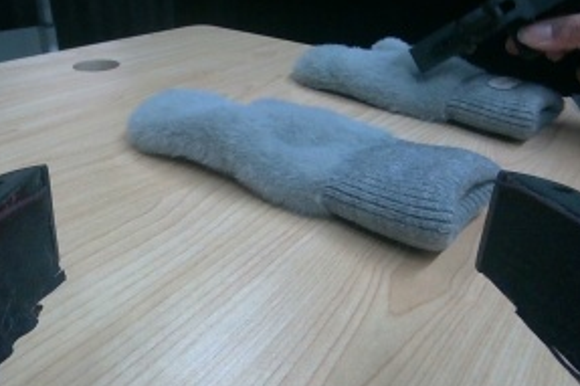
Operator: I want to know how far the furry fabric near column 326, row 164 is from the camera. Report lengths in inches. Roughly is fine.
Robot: About 9 inches from the camera.
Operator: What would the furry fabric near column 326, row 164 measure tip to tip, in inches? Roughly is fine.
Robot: 8 inches or so.
